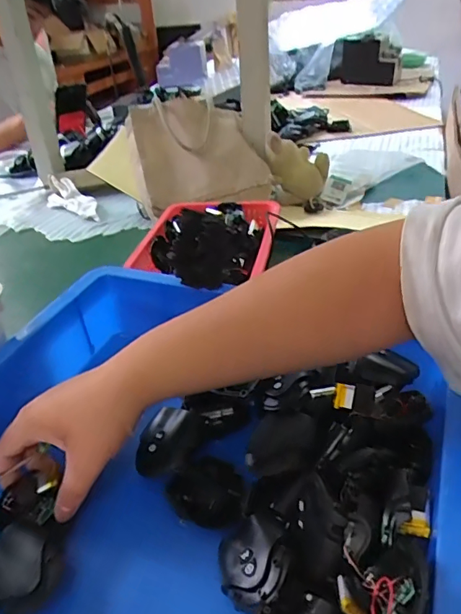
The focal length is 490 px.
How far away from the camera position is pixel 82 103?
3.890ft

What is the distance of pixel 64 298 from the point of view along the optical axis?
0.486 m

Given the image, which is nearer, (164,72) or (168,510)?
(168,510)

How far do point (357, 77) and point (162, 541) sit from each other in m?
1.872

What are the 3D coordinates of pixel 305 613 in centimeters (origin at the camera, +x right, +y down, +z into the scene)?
(4.0, 16.5, 26.2)

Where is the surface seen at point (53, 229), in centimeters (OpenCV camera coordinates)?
(-30.9, -13.5, 85.3)

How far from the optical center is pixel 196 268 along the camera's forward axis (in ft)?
1.656

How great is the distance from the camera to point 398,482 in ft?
1.025

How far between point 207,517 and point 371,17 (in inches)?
88.99

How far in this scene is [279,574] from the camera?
11.32 inches

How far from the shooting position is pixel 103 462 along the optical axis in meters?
0.344

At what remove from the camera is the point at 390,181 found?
0.901m

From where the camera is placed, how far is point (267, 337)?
1.068ft

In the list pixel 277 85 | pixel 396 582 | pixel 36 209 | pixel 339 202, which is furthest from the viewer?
pixel 277 85

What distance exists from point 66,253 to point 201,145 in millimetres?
284

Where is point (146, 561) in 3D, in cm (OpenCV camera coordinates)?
(-5.8, 17.4, 33.4)

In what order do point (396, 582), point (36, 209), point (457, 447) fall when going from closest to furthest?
point (396, 582), point (457, 447), point (36, 209)

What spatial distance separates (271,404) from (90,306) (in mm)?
227

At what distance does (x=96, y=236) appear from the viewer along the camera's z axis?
2.679 feet

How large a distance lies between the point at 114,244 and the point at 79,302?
0.346 metres

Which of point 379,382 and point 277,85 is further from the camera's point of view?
point 277,85

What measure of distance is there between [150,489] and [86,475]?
2.05 inches

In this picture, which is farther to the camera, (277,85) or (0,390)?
(277,85)
